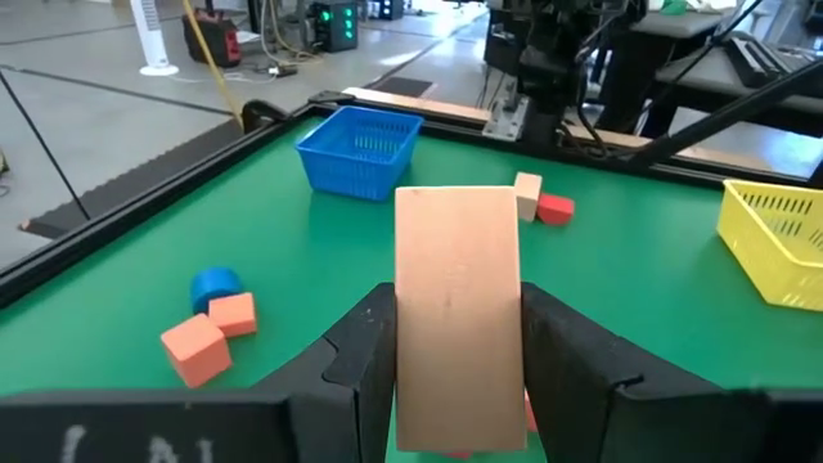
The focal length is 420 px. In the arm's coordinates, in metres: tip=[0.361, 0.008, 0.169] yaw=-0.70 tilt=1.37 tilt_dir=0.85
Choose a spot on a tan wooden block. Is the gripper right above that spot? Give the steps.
Tan wooden block: pixel (458, 309)
Where the gripper would land: (453, 308)
Error right in the image ≈ -0.001 m
Error up in the image ≈ -0.009 m
Image right, in the arm's axes = (cos(yaw), sin(yaw)) = (cos(-0.70), sin(-0.70)) = (0.765, -0.644)
Image up, in the arm's axes = (-sin(yaw), cos(yaw)) = (0.644, 0.765)
Move = error right * image right + error up * image up = -0.001 * (0.765, -0.644) + (-0.009) * (0.644, 0.765) = (-0.007, -0.006) m
New position = tip + move = (0.361, 0.008) + (-0.007, -0.006) = (0.354, 0.002) m
Length of the move = sqrt((-0.007)^2 + (-0.006)^2) = 0.009 m
Lined up (within 0.02 m)? 0.009 < 0.02, so yes
